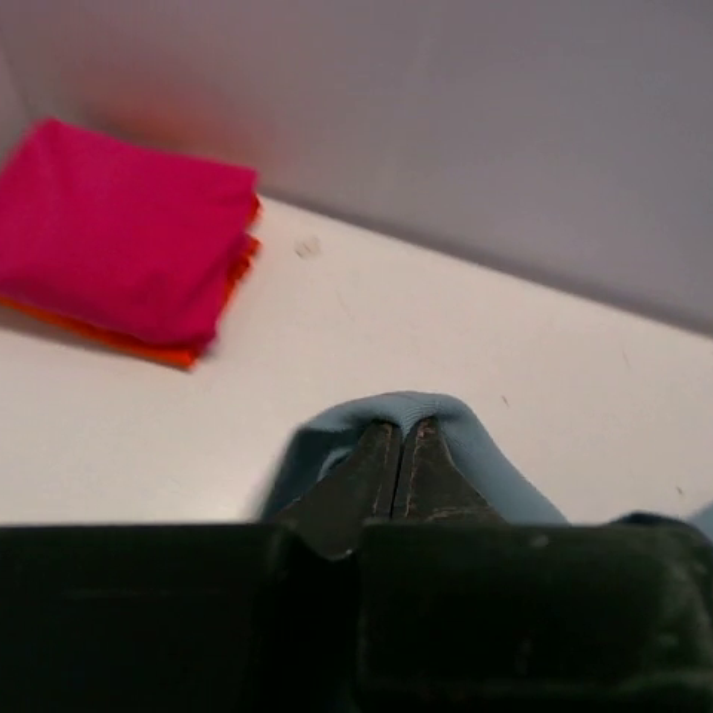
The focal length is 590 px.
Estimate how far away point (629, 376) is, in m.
0.662
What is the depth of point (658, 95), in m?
0.497
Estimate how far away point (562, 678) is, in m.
0.030
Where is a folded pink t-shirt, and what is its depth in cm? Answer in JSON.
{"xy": [109, 230], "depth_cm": 47.7}
